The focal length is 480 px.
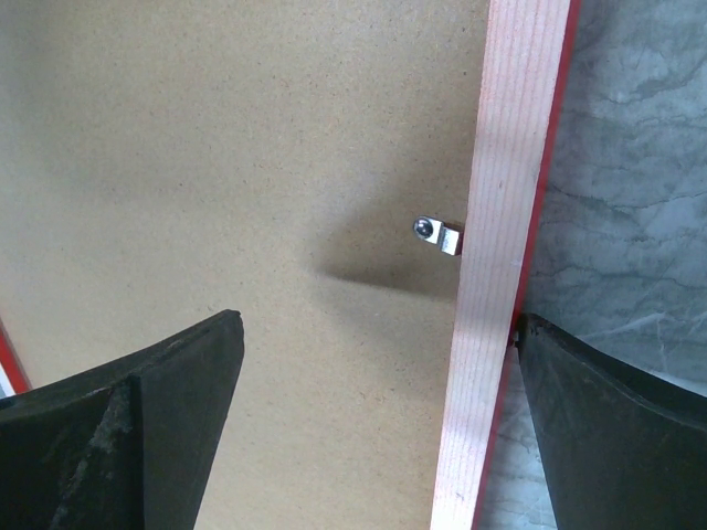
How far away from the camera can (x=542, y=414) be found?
121 mm

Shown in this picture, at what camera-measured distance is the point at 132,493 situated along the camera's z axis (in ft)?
0.301

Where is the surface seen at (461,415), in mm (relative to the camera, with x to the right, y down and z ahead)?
(37, 52, 161)

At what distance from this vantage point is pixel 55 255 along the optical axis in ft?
0.843

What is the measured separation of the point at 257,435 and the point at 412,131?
0.172 m

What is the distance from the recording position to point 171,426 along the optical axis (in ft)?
0.349

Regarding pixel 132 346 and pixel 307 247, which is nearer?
pixel 307 247

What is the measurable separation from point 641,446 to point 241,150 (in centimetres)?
14.3

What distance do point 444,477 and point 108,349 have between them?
0.197m

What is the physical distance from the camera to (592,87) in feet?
0.361

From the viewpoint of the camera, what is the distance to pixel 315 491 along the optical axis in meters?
0.237

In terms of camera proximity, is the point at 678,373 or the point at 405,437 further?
the point at 405,437

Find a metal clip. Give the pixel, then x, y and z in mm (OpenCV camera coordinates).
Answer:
(438,234), at (26, -9, 143)

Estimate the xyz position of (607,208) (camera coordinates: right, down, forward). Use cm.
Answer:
(6.7, -1.5, 12.0)

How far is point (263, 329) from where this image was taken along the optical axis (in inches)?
7.93

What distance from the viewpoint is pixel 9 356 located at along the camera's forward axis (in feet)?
1.145

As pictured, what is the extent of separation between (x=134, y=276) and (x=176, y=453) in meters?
0.141

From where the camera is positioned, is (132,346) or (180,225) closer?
(180,225)
